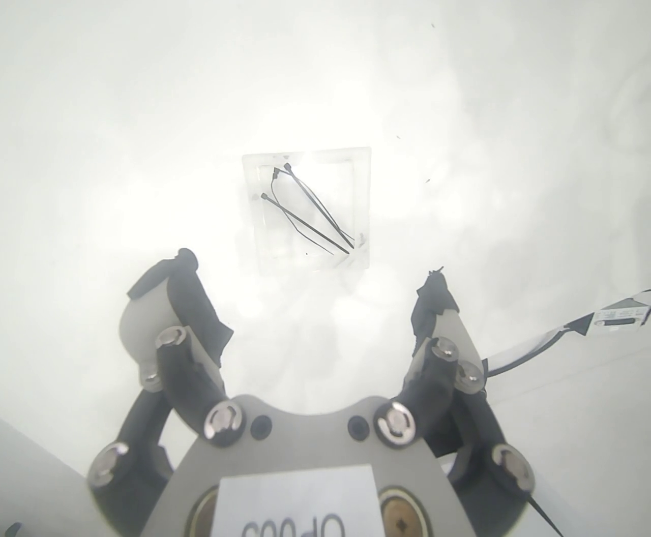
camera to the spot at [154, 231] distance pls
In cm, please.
21.3
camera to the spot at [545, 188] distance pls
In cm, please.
21.6
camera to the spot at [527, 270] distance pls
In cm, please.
24.3
